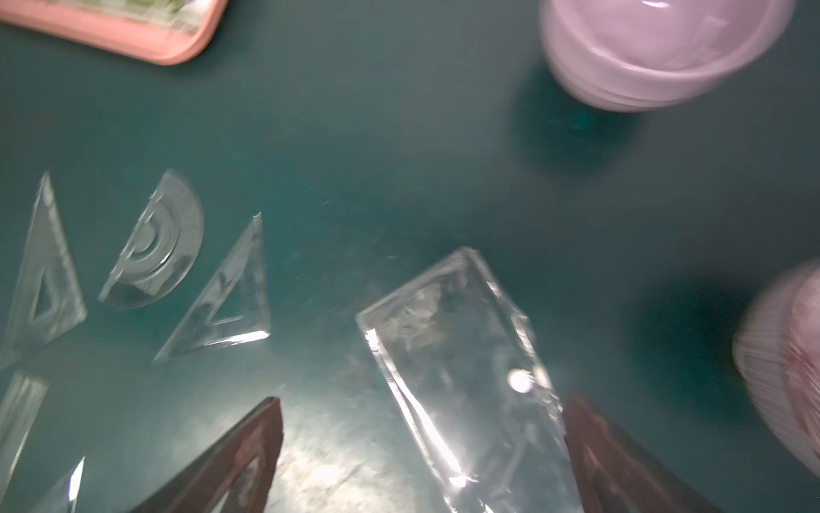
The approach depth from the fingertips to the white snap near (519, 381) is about 7cm.
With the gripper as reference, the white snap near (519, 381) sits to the right.
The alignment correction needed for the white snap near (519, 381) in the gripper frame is 6cm to the right and 7cm down.
